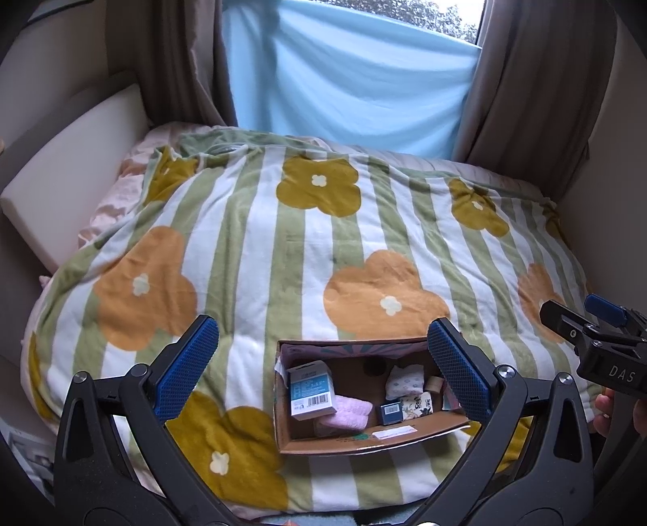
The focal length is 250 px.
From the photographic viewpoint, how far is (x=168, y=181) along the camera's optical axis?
0.58m

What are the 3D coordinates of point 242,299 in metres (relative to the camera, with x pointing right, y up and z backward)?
(-0.168, -0.103, -0.482)

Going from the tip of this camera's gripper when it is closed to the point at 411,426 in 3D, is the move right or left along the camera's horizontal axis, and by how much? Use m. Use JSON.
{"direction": "right", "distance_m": 0.144}

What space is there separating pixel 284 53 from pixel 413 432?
1.24m

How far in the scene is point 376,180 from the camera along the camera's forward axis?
0.77 m

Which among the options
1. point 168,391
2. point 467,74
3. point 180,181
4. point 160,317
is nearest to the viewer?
point 168,391

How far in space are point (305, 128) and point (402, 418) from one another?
45.13 inches

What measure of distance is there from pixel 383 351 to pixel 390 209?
0.42 metres

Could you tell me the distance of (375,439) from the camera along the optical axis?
287mm

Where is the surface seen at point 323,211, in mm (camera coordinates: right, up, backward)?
(-3, 98, -660)

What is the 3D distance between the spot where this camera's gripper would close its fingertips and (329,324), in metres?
0.37

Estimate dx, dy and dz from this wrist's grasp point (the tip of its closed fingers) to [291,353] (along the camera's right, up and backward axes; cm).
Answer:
(-5.4, -13.7, -25.4)

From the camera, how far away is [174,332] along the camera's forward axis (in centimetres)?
42.2

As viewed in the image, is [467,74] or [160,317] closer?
[160,317]

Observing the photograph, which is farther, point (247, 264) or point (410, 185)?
point (410, 185)

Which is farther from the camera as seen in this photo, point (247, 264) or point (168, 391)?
point (247, 264)

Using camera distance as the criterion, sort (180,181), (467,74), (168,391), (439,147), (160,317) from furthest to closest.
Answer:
(439,147) → (467,74) → (180,181) → (160,317) → (168,391)

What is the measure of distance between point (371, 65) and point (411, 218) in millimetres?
688

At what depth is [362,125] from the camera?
1051mm

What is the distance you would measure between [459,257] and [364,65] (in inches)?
33.00

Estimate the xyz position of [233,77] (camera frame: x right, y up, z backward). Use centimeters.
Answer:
(-40.2, 75.5, -86.2)

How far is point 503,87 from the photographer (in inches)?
25.02

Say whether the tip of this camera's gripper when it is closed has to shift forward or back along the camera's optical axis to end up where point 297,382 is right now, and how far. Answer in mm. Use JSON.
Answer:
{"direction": "forward", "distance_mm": 232}

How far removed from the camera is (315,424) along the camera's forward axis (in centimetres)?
33.2

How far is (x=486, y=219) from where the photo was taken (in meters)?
0.72

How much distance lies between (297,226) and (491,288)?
1.738 ft

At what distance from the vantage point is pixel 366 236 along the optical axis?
2.044 feet
